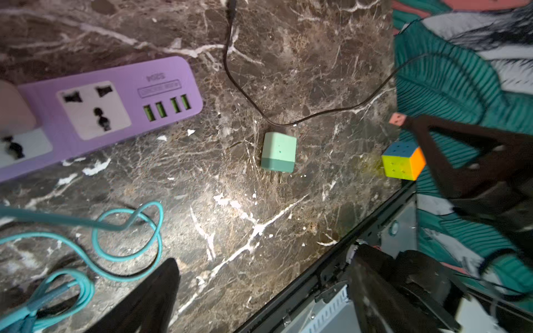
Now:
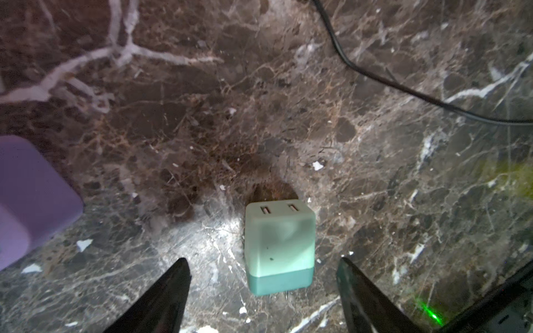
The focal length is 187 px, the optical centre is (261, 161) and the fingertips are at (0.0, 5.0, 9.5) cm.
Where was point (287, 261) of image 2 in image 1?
[285, 155]
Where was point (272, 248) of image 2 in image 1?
[281, 146]
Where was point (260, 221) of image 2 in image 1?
[277, 133]
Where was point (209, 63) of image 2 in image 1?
[259, 64]
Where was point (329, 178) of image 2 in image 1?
[298, 132]
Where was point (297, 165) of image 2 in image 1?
[286, 121]
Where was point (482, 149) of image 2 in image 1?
[357, 138]
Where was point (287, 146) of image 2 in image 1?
[283, 110]
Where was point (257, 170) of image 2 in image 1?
[271, 118]
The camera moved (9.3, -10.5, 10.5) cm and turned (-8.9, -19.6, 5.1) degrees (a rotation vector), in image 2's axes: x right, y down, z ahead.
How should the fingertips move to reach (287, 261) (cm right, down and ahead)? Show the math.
In image 1: (285, 155)
Lens distortion: small
With the camera's turn undone = (285, 155) rotated by (8.9, 19.6, -5.1) degrees = (355, 117)
Shift in y = 117 - 261 = -144 px
Pixels from centre = 117 - 161 = -44 px
Depth = (focal length * move down - pixels from centre * move ahead) / shift = (187 * (-10.5) - (-44) * 10.5) / (-144) = (-1963.5 - (-462)) / (-144) = -1501.5 / (-144) = 10.4 cm
Right of the camera: about 1.4 cm
Down from the camera: about 5.2 cm
From the fingertips = (right, down, depth) - fingertips = (1.4, 5.2, 10.4) - (0.0, 5.0, 9.5) = (1.4, 0.2, 0.9) cm
Is that point where the fingertips would close? maybe
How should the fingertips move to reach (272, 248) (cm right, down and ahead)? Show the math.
In image 1: (281, 146)
Lens distortion: small
With the camera's turn undone = (281, 146) rotated by (8.9, 19.6, -5.1) degrees = (350, 108)
Shift in y = 108 - 248 = -140 px
Pixels from centre = 108 - 161 = -53 px
Depth = (focal length * move down - pixels from centre * move ahead) / shift = (187 * (-10.5) - (-53) * 10.5) / (-140) = (-1963.5 - (-556.5)) / (-140) = -1407 / (-140) = 10.1 cm
Right of the camera: about 0.6 cm
Down from the camera: about 4.3 cm
From the fingertips = (right, down, depth) - fingertips = (0.6, 4.3, 10.1) - (0.0, 5.0, 9.5) = (0.6, -0.7, 0.6) cm
Is that point where the fingertips would close? maybe
